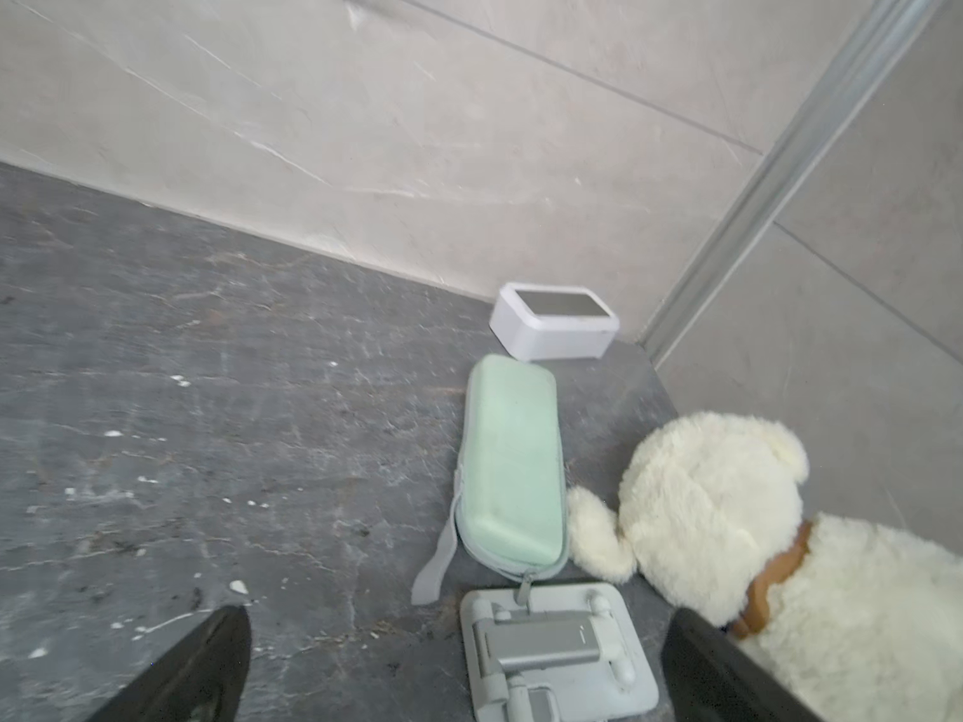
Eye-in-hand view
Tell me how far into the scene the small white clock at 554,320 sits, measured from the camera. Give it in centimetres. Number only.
42.8

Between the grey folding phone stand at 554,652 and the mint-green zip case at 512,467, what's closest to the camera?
grey folding phone stand

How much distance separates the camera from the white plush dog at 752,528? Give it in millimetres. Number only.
250

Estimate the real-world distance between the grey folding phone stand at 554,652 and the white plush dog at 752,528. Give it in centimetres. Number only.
13.4

